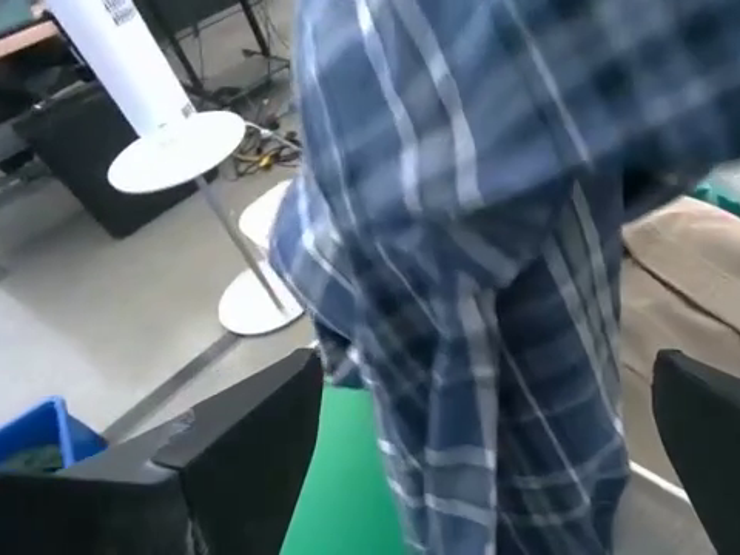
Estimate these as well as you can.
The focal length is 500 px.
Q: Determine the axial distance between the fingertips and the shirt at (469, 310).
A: 0.028 m along the approach axis.
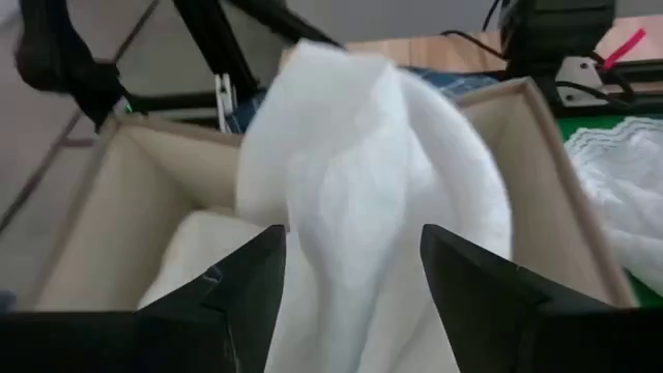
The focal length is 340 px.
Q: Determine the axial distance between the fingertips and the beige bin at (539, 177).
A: 0.084 m along the approach axis.
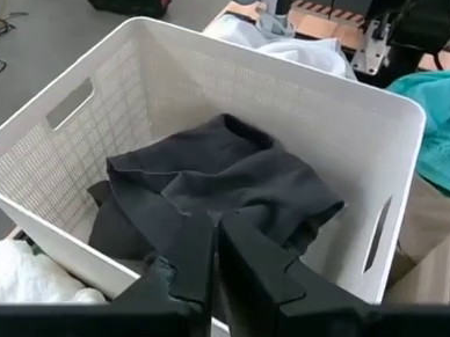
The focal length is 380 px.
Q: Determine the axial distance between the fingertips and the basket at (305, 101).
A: 0.346 m along the approach axis.
